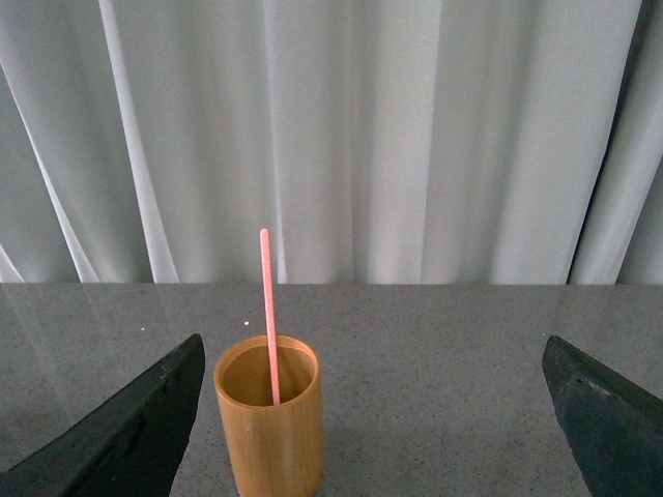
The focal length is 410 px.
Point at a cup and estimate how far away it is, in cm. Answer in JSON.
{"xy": [275, 440], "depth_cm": 29.7}
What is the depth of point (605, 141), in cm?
54.0
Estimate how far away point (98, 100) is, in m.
0.548
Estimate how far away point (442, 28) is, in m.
0.463
